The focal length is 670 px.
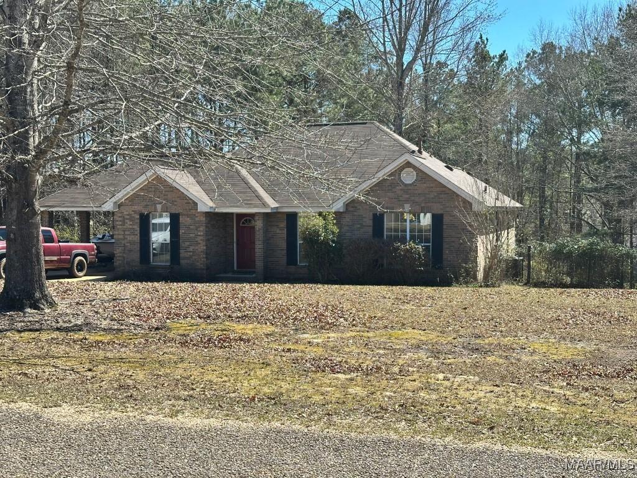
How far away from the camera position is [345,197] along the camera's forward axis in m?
22.2

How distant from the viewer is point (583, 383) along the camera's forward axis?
327 inches

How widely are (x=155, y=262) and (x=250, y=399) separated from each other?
16.4m

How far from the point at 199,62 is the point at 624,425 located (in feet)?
26.7

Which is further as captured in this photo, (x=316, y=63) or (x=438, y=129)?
(x=438, y=129)

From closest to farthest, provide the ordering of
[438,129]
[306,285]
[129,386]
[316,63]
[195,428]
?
[195,428] < [129,386] < [316,63] < [306,285] < [438,129]

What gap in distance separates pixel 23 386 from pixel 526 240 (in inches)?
1030

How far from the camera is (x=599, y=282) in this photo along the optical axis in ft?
69.9

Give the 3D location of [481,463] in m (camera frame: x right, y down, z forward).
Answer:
(1.32, 1.82, 5.43)

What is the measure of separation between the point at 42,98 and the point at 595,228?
26.2 m

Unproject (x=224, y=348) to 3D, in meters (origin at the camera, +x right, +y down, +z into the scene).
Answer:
(-1.45, 1.71, 10.41)

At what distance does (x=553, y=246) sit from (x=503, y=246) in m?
1.62

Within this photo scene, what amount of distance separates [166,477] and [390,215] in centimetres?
1778

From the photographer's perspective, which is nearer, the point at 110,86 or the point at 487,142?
the point at 110,86

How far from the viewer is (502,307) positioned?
1580 centimetres

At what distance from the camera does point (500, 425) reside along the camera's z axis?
649 centimetres

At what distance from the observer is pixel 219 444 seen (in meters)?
5.90

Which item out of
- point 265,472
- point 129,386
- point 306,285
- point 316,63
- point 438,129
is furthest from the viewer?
point 438,129

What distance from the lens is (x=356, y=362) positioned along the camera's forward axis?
9555 millimetres

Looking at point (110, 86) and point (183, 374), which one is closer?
point (183, 374)

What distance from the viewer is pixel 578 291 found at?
19844 millimetres

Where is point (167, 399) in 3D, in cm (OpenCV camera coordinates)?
(-166, 177, 739)

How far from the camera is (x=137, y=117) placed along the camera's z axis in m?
11.5
